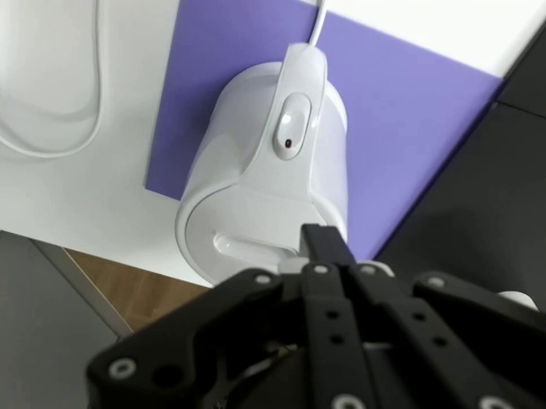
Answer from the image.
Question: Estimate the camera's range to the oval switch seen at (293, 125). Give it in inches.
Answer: 10

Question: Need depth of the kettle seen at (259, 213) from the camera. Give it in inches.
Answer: 11

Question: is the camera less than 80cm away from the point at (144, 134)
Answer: Yes

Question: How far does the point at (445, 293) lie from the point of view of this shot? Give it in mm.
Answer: 118

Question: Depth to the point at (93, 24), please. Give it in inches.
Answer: 15

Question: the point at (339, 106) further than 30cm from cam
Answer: Yes

